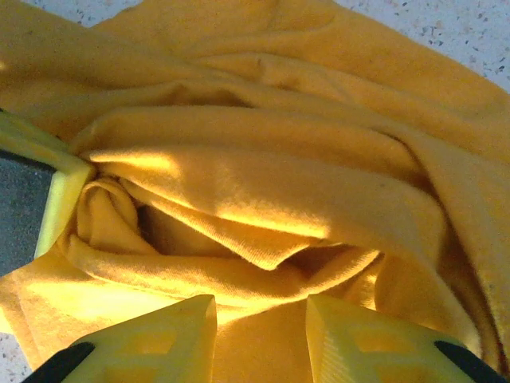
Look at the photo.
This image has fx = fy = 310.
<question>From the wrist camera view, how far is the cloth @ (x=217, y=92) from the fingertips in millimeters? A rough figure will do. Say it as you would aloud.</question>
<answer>Eighty-four millimetres</answer>
